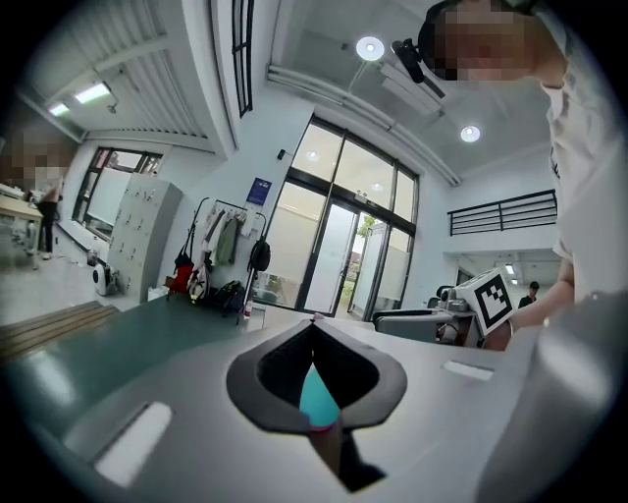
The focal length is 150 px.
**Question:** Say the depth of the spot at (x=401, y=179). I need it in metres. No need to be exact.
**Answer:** 3.5

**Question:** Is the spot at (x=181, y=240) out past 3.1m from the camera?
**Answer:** no

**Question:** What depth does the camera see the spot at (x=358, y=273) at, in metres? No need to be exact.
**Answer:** 3.5

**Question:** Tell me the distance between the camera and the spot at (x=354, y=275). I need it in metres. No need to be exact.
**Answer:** 3.4

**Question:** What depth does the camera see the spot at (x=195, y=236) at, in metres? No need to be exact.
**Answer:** 1.8

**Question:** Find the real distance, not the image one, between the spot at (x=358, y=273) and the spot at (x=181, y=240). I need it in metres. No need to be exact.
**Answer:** 3.6

